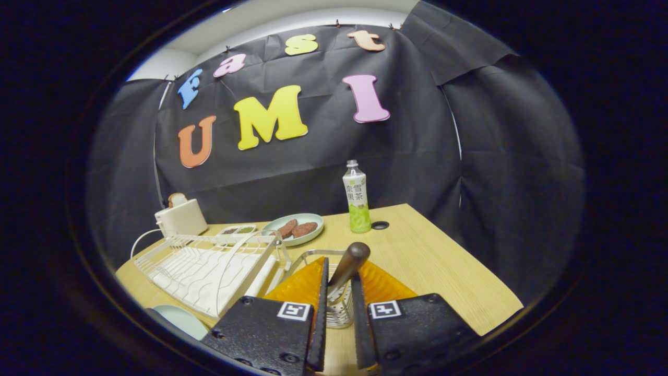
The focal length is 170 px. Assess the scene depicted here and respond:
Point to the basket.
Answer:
(334, 307)

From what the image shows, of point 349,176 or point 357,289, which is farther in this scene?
point 349,176

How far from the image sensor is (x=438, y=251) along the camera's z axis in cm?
28.3

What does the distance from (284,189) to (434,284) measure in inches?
26.81

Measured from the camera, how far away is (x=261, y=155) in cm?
69.0

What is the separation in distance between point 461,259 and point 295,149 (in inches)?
28.27

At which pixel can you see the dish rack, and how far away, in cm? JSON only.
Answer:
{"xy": [209, 266], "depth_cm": 27.5}

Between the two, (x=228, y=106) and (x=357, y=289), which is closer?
(x=357, y=289)

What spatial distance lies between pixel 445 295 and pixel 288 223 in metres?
0.516

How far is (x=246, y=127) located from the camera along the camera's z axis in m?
0.663

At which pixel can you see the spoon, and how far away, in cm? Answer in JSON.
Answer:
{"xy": [349, 265], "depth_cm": 9.4}

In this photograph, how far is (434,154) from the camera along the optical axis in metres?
0.665

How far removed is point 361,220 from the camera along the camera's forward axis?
43.3 centimetres

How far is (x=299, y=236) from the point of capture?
1.433 feet

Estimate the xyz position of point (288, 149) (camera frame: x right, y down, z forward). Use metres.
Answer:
(-0.219, -0.212, 0.688)

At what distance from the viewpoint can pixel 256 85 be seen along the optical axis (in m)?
0.616

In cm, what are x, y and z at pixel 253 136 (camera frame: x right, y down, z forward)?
(-39.7, -29.8, 67.5)

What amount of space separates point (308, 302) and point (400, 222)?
1.463 ft

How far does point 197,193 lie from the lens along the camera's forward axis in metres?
0.703

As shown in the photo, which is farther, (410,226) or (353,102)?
(353,102)
